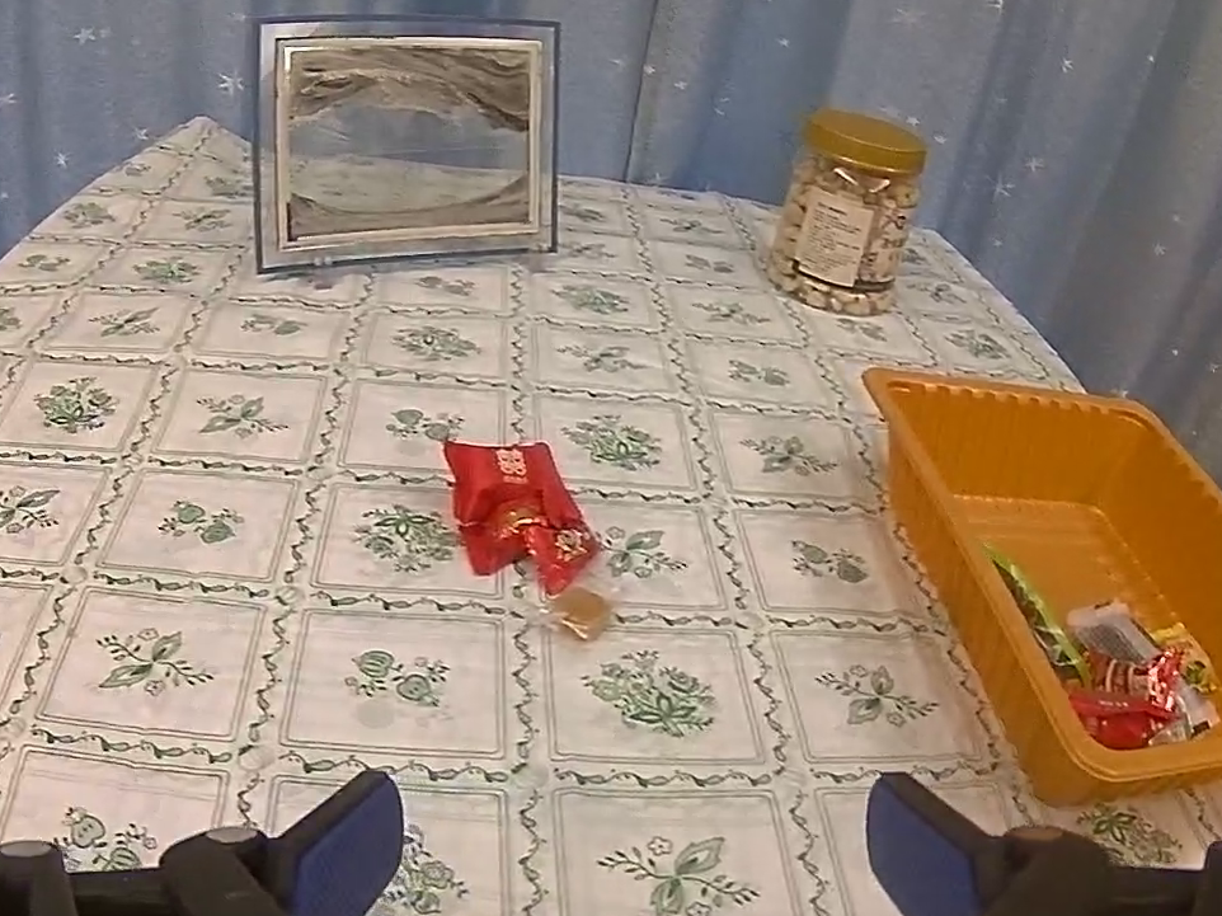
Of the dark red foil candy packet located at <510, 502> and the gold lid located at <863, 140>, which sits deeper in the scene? The gold lid.
